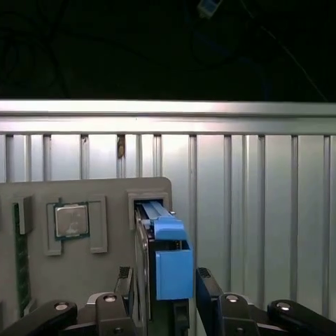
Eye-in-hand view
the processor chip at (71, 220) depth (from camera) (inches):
10.9
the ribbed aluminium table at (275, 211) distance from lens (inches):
12.8
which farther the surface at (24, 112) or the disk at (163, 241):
surface at (24, 112)
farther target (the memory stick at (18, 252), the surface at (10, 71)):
surface at (10, 71)
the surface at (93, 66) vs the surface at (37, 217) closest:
surface at (37, 217)
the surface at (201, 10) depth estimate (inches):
42.4
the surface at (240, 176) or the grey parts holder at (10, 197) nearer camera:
grey parts holder at (10, 197)
